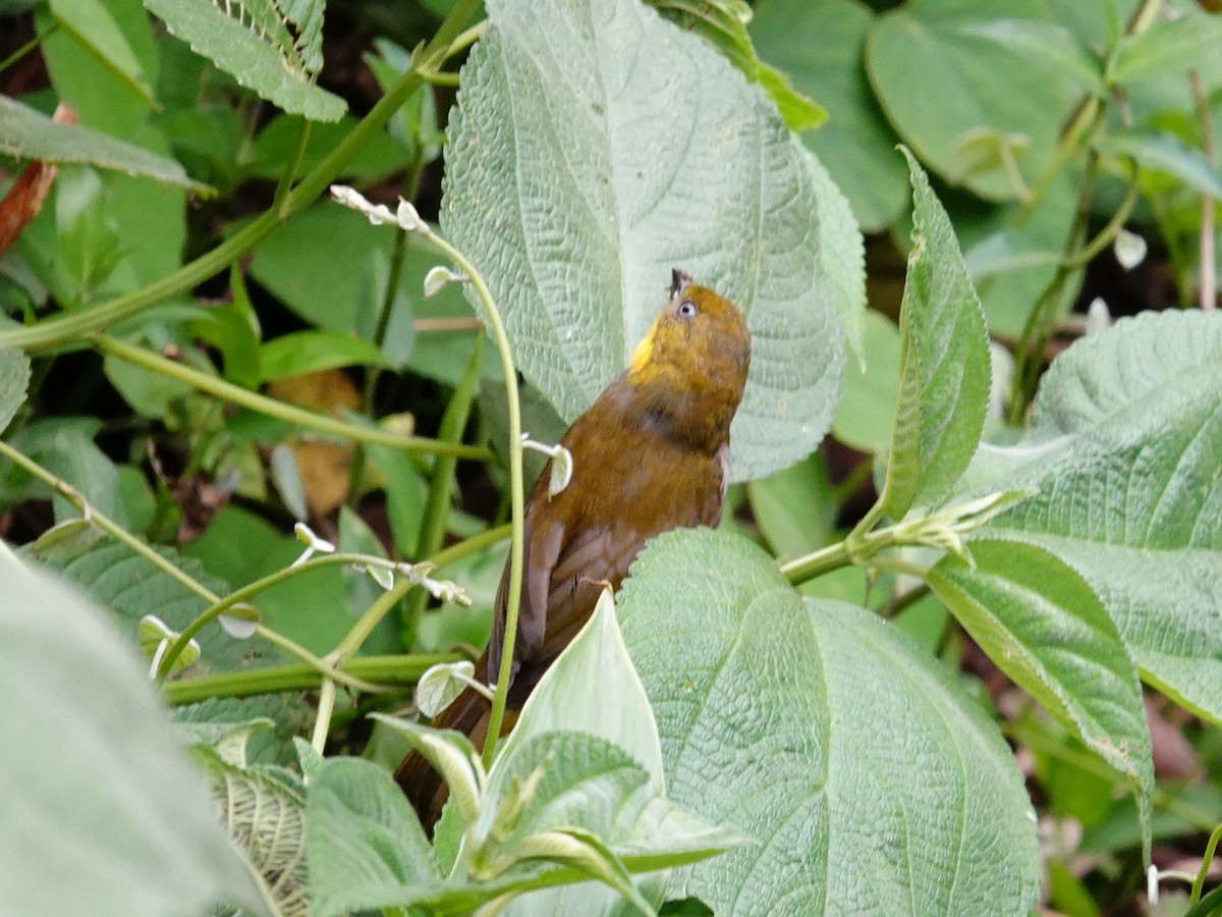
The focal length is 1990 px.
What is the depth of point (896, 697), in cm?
42.9
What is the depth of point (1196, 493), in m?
0.472
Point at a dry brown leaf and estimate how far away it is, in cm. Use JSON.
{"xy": [314, 451], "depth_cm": 79.3}
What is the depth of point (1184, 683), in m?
0.452
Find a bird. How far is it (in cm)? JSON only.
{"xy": [610, 499], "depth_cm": 60.5}
